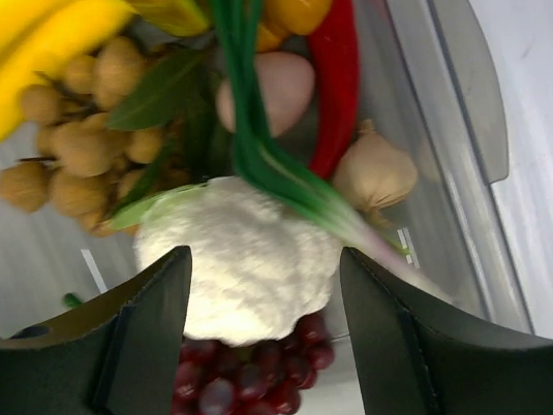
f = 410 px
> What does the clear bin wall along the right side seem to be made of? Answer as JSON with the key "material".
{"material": "plastic"}
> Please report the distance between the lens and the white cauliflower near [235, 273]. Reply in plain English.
Around 7.9 in.
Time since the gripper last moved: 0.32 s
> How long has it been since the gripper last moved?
0.32 s
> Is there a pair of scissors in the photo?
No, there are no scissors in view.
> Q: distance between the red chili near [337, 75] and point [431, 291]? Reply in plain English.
Roughly 5.4 in.
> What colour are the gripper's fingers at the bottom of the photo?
Black
